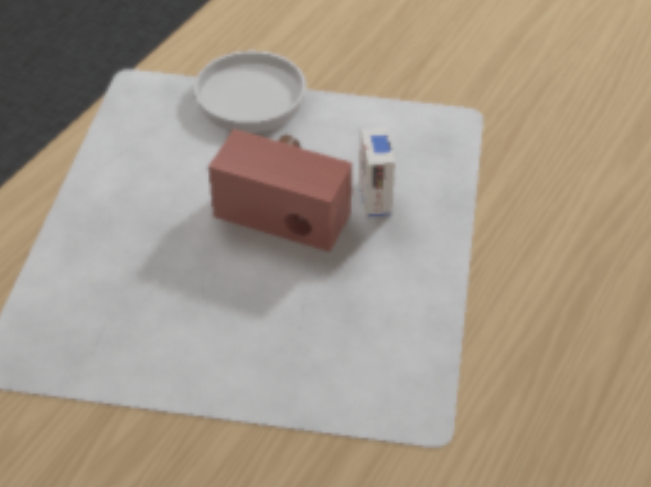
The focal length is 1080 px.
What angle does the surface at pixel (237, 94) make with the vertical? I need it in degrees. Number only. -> 90
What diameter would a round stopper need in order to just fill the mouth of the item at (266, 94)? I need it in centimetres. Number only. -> 8.6
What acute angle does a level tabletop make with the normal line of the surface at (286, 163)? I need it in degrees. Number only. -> 90
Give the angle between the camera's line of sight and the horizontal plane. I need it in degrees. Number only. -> 48
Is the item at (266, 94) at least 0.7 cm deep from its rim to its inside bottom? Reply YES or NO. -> YES.
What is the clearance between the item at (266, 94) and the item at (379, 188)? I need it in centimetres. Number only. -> 8.5
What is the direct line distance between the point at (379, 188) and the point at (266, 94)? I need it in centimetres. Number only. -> 16.3
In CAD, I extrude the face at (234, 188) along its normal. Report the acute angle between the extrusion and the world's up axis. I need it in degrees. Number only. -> 89
